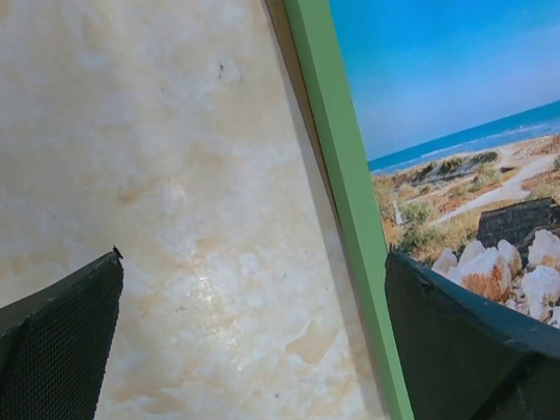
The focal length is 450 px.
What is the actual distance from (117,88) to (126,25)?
0.038m

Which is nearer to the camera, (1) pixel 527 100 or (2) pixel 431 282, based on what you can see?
(2) pixel 431 282

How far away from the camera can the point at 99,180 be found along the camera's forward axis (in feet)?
0.889

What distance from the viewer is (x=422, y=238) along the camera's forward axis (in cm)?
33.5

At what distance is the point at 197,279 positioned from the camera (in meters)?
0.298

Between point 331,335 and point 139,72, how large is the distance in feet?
0.743

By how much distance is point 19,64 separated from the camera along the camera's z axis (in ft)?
0.818

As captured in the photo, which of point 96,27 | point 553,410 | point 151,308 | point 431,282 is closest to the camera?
point 553,410

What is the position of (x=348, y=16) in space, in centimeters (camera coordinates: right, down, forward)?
(4.5, -12.9, 29.9)

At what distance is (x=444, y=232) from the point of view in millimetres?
342

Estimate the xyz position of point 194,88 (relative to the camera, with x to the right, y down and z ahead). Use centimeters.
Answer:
(-5.5, -7.7, 28.2)

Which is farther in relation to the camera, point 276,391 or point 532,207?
point 532,207

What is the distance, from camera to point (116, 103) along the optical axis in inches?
10.58

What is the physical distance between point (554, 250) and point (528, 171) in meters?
0.068

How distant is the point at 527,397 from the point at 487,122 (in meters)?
0.313

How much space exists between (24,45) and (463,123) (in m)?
0.300

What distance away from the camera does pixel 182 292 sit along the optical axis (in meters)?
0.296

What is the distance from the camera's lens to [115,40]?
10.39 inches

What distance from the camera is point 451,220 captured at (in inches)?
13.51

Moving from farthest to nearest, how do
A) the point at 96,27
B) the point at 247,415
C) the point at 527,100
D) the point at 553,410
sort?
the point at 527,100
the point at 247,415
the point at 96,27
the point at 553,410

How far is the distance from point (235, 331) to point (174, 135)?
0.140 m

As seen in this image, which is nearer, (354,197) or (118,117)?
(118,117)

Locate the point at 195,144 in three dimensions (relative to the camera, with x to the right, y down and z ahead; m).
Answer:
(-0.055, -0.042, 0.287)
